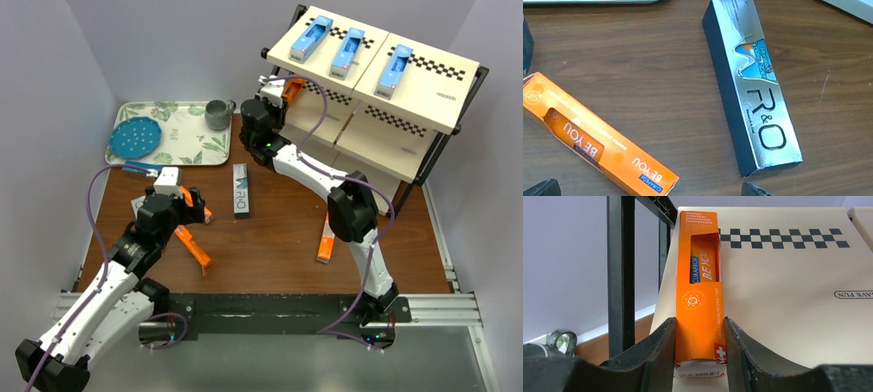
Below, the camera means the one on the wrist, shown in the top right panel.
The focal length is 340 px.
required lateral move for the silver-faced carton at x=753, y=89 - right
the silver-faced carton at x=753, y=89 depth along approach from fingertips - 6.6 inches
